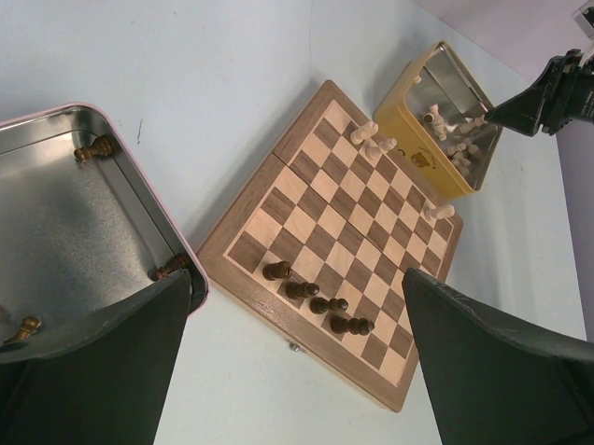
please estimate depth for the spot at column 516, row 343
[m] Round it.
~0.07 metres
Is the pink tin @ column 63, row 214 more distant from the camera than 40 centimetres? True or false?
False
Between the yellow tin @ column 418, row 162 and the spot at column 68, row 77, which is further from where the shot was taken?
The yellow tin @ column 418, row 162
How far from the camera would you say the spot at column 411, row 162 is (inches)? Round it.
~20 inches
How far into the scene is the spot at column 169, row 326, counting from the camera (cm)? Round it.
~13 centimetres
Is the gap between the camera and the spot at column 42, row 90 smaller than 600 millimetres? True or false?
True
